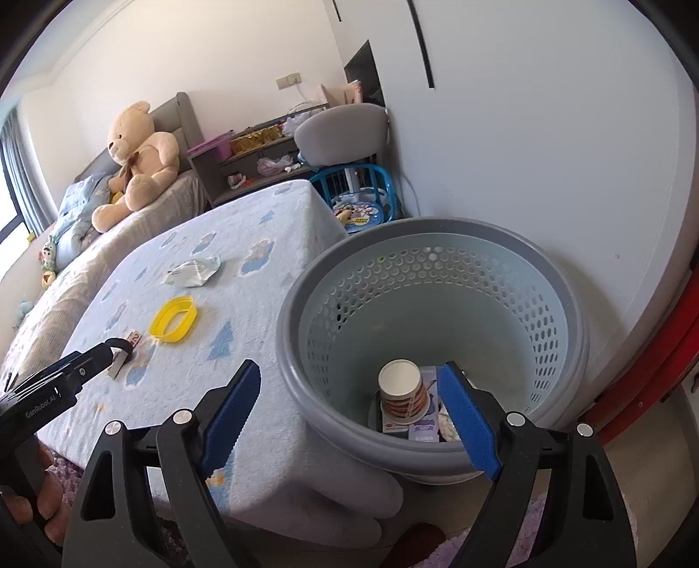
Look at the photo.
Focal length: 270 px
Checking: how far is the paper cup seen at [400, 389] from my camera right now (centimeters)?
30.3 cm
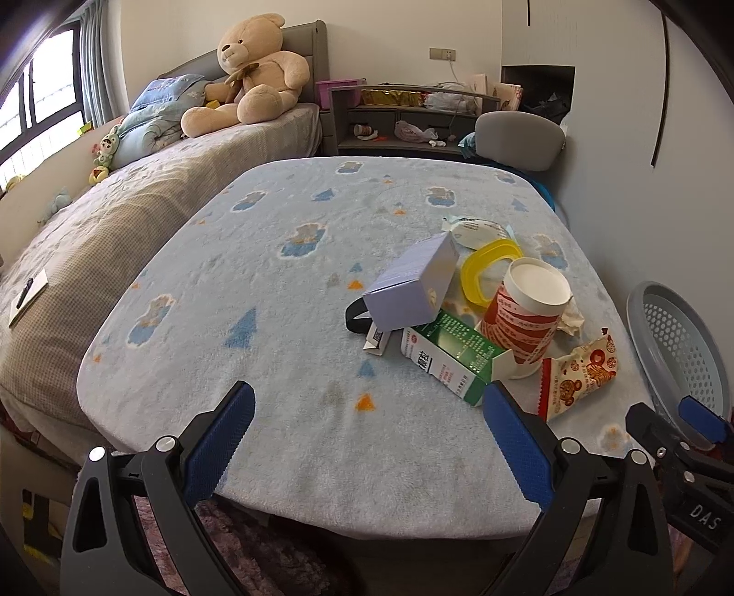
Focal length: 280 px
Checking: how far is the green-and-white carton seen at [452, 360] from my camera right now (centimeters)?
19.0 cm
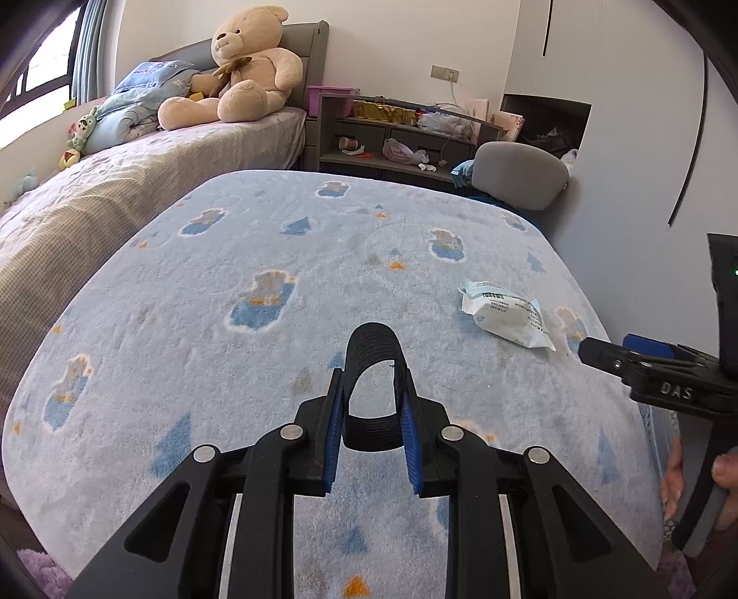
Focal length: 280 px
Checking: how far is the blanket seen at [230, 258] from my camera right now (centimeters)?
28.8 cm
